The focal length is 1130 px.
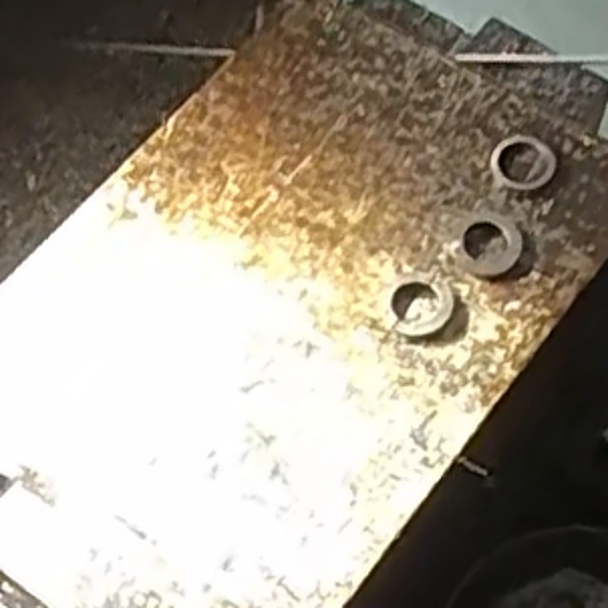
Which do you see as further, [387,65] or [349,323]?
[387,65]

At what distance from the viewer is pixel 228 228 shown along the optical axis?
0.789 m

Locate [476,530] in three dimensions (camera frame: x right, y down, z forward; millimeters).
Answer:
(128, 168, 819)

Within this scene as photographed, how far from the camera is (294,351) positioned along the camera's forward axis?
0.731 metres

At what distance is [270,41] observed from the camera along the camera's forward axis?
0.856 m

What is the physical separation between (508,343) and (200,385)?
7.94 inches

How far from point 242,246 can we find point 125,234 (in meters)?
0.084

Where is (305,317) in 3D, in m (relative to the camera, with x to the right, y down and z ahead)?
(0.001, 0.009, 0.750)

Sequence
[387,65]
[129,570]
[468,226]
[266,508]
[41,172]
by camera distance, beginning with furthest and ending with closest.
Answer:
[41,172] > [387,65] > [468,226] > [266,508] > [129,570]

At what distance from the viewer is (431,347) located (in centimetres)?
72.8

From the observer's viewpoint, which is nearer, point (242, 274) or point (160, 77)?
point (242, 274)

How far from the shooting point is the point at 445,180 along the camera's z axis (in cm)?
79.5

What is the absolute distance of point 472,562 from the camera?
2.727ft

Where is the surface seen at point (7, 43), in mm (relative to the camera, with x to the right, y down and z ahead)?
(-277, -241, 1107)

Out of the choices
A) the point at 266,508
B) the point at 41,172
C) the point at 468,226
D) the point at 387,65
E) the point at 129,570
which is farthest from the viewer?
the point at 41,172

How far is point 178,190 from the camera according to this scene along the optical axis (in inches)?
31.77

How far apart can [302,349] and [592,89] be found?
0.319m

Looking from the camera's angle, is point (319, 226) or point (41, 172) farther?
point (41, 172)

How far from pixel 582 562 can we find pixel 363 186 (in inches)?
12.75

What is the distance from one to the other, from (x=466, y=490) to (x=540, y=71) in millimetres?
324

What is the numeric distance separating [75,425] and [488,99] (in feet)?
1.206

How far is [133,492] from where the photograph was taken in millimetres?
696

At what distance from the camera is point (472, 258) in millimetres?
749
